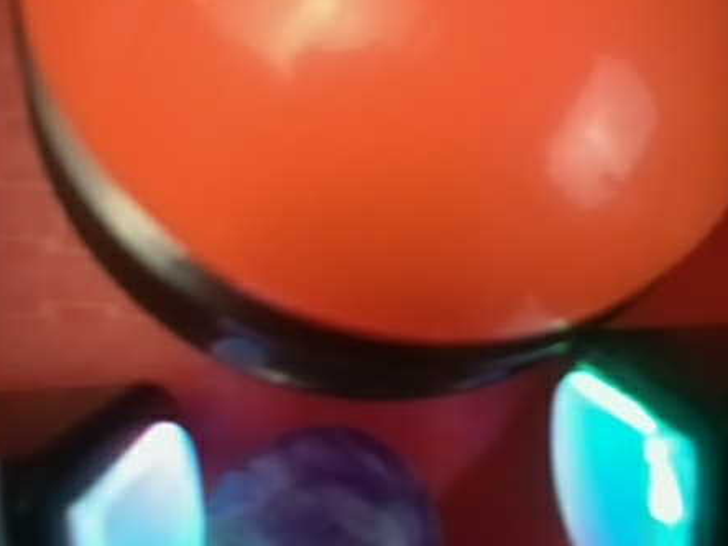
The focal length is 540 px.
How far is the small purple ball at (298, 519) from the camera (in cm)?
5.8
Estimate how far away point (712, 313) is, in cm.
6.9
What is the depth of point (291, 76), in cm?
4.1
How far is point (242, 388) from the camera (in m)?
0.07
